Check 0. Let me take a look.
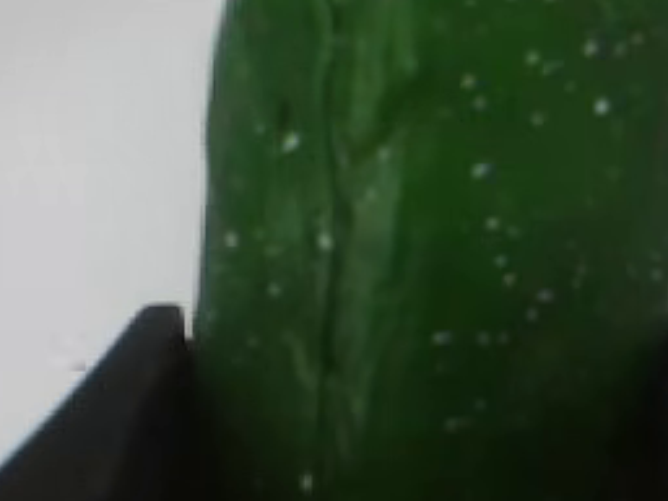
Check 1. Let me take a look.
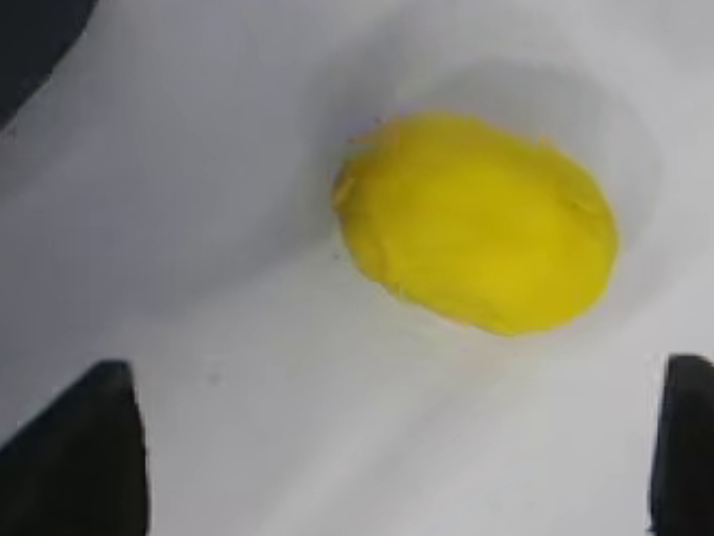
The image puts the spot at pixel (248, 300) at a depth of 31.1 centimetres.
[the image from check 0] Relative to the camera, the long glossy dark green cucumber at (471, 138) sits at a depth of 8.7 centimetres.
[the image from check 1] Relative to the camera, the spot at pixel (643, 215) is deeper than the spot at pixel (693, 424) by 19.9 centimetres.
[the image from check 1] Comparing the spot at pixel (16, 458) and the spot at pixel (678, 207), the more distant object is the spot at pixel (678, 207).
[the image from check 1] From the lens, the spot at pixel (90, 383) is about 11.7 centimetres away.
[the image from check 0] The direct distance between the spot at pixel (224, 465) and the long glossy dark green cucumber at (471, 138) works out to 3.4 centimetres.
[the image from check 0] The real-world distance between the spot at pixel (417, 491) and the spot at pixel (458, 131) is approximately 2.6 centimetres.
